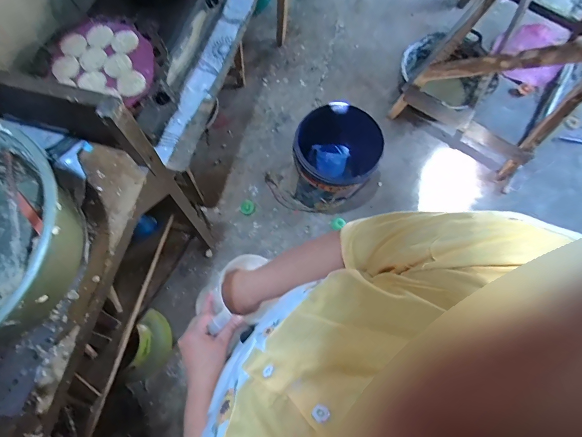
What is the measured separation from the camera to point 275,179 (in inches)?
59.77

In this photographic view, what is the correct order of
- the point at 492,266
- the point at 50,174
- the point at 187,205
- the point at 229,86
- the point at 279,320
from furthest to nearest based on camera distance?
the point at 229,86, the point at 187,205, the point at 50,174, the point at 279,320, the point at 492,266

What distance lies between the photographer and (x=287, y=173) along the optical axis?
1.537 meters

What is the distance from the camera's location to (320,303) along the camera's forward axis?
32.5 cm

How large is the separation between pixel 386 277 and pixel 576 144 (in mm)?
1763

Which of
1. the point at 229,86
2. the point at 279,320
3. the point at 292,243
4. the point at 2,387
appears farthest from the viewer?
the point at 229,86

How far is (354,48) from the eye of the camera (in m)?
1.784

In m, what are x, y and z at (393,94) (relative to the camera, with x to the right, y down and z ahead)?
(0.508, -0.631, 1.749)

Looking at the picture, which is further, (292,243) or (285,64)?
(285,64)

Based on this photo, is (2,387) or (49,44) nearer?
(2,387)

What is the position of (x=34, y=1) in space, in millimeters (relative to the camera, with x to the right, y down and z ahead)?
(-826, -697, 970)

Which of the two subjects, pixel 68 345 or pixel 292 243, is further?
pixel 292 243

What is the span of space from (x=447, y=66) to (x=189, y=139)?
38.00 inches

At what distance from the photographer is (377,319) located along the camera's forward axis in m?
0.265

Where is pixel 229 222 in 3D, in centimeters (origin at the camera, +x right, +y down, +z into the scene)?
(-27.7, 1.7, 143.4)

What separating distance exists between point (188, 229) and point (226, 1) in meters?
0.876

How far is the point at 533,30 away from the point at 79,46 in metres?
1.975

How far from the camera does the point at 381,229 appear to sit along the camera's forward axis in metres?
0.371

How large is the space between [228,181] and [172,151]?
0.463m

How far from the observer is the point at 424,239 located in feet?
0.976

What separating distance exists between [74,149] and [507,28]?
209.3 cm

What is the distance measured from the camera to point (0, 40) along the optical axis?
0.893 meters

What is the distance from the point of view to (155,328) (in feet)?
3.805
